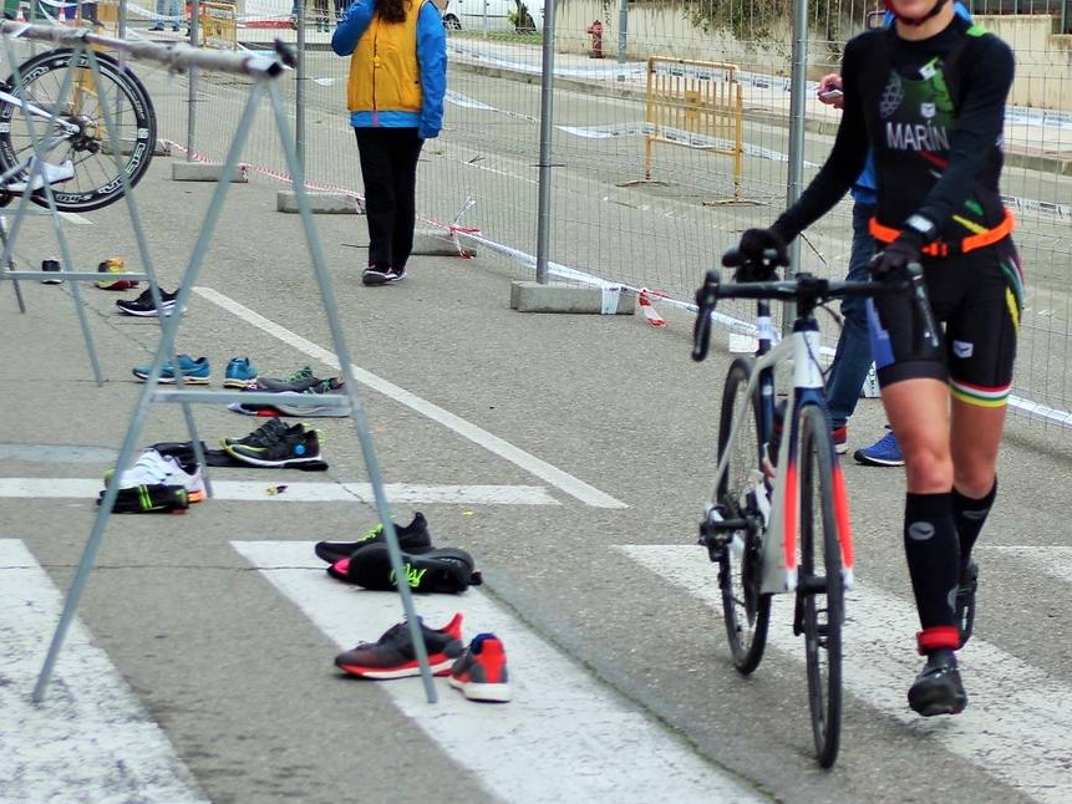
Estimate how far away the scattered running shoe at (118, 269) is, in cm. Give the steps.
Edges: (95, 283), (140, 283)
Real size across the view: about 26.5 cm
Apparent size = 140 - 95 = 45 px
Focal length: about 2220 px
Distance from the camera = focal length * real size / apparent size = 2220 * 26.5 / 45 = 1307.3 cm
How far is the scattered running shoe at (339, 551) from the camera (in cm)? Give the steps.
Edges: (317, 557), (427, 522)
Real size across the view: about 35.8 cm
Apparent size = sqrt((427 - 317)^2 + (557 - 522)^2) = 115 px
Distance from the camera = focal length * real size / apparent size = 2220 * 35.8 / 115 = 691.1 cm
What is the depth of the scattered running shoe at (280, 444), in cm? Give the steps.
Edges: (222, 441), (321, 447)
Real size across the view: about 38.2 cm
Apparent size = sqrt((321 - 222)^2 + (447 - 441)^2) = 99 px
Distance from the camera = focal length * real size / apparent size = 2220 * 38.2 / 99 = 856.6 cm
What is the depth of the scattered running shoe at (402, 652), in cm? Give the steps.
Edges: (333, 662), (463, 642)
Real size across the view: about 34.7 cm
Apparent size = sqrt((463 - 333)^2 + (662 - 642)^2) = 132 px
Distance from the camera = focal length * real size / apparent size = 2220 * 34.7 / 132 = 583.6 cm
